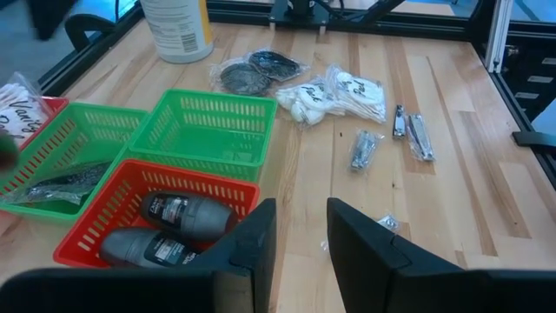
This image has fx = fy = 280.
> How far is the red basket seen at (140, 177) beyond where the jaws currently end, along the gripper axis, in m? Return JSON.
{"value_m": 0.184}
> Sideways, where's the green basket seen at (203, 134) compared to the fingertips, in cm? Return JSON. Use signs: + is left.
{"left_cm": 11.9}
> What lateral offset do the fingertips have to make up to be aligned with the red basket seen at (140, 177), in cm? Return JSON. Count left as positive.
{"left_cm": 16.4}
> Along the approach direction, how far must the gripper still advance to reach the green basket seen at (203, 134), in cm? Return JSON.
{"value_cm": 29.1}
